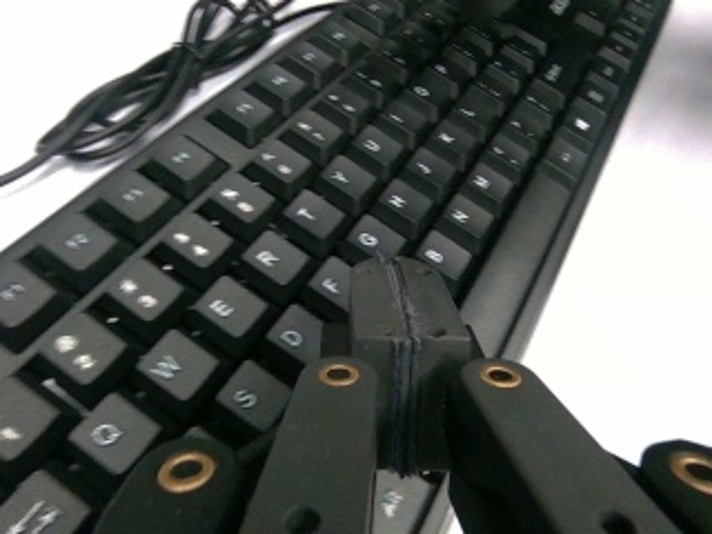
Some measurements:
**Question:** How far away does the spot at pixel <208, 174> sit from the point where this was shot?
**Answer:** 14.2 cm

**Question:** Between the spot at pixel <208, 174> and the spot at pixel <159, 417>, what's the distance?
**Answer:** 7.0 cm

**Question:** does the spot at pixel <644, 263> sit further than 45 cm away from the lens
Write 1 for yes and 0 for no.
**Answer:** 0

